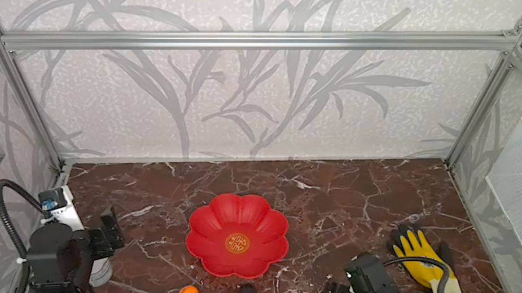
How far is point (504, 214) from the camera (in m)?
0.870
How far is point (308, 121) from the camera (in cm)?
118.1
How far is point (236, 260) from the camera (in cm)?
101.7
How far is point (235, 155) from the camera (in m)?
1.273
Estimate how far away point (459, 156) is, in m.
1.239
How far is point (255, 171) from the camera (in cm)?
122.0
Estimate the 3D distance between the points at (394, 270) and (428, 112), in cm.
46.6
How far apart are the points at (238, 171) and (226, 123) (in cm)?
14.5
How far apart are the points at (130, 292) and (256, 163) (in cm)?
52.3
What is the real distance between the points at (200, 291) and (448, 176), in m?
0.800
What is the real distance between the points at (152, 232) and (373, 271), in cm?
58.8
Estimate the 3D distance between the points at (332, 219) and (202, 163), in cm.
41.2
